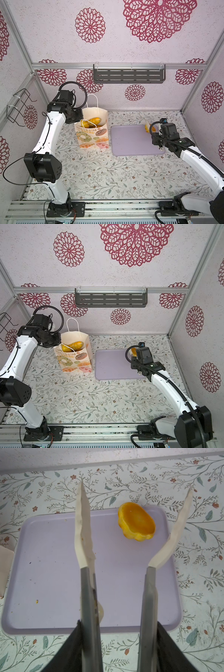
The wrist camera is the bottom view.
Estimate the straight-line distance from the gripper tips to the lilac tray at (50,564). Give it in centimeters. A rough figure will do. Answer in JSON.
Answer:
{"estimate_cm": 27}
